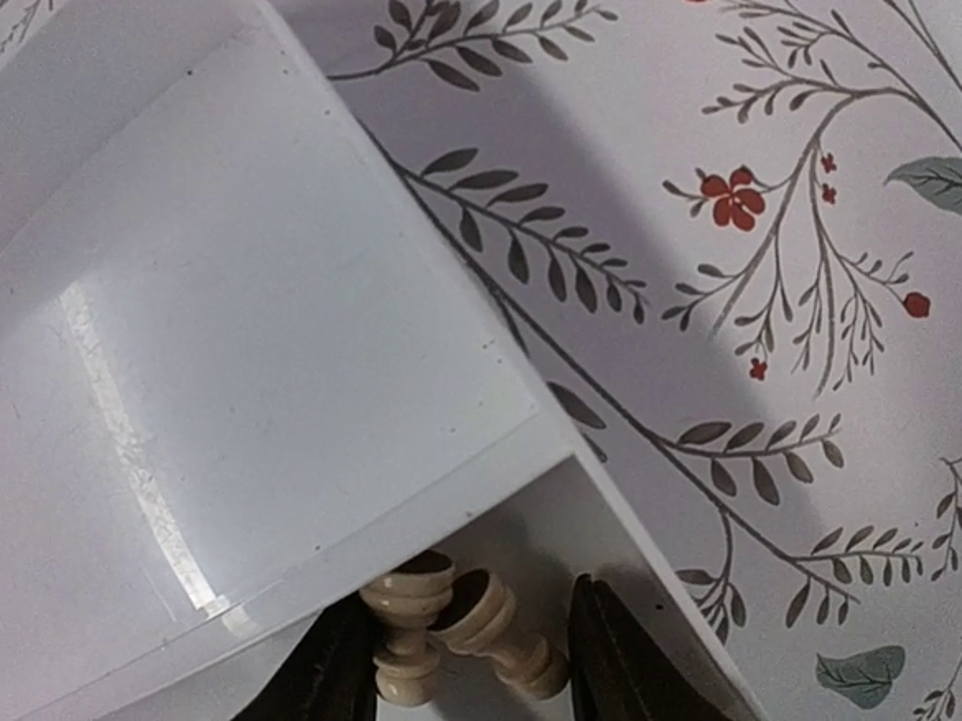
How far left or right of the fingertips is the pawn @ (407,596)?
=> 1.0 cm left
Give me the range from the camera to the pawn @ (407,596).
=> 8.0 cm
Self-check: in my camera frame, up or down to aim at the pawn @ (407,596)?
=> up
